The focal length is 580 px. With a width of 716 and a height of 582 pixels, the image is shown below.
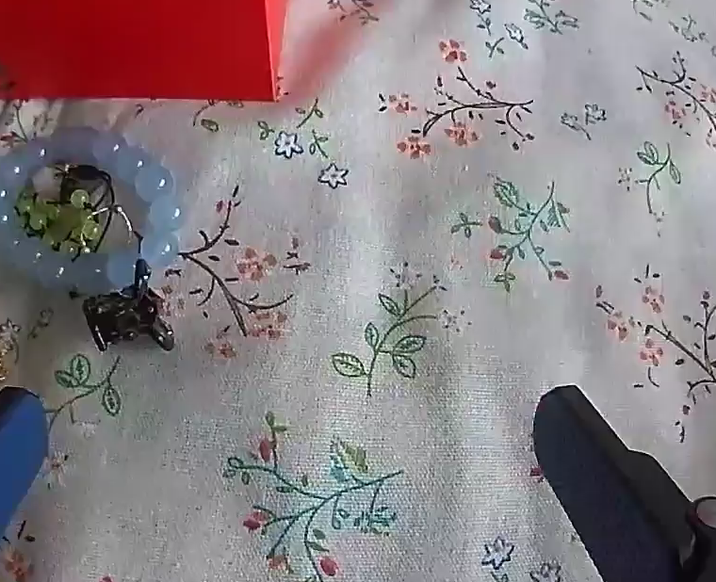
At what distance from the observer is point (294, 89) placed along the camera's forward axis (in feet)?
0.641

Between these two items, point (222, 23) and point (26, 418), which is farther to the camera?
point (222, 23)

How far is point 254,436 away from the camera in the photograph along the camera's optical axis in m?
0.151

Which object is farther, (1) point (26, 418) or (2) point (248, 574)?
(2) point (248, 574)

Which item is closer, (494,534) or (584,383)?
(494,534)

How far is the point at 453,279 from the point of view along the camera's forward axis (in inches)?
7.15

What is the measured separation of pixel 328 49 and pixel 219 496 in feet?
0.520

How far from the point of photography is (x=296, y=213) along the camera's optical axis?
0.182 meters

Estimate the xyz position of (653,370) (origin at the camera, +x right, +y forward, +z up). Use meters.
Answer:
(0.100, 0.178, -0.029)

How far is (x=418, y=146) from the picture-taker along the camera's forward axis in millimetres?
197

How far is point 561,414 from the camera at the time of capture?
0.099 m

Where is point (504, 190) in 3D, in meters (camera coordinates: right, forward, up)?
(0.051, 0.193, 0.033)

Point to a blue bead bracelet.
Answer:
[30, 239]

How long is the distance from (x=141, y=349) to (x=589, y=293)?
143 millimetres

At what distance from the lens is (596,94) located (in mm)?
216

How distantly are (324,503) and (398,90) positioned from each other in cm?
14.2

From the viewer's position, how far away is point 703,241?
20.0cm

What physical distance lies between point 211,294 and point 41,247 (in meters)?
0.057
